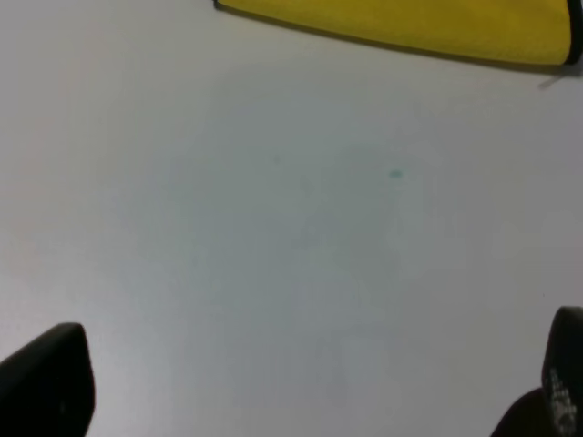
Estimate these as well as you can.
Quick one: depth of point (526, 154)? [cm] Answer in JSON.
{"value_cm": 41.4}
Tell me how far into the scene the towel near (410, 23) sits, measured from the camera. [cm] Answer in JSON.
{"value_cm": 46.2}
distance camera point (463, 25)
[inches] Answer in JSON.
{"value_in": 17.7}
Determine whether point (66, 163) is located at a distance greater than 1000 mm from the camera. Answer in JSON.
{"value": false}
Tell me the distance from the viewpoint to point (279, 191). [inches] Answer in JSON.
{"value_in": 16.1}
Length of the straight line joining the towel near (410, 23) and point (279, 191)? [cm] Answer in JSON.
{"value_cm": 18.6}
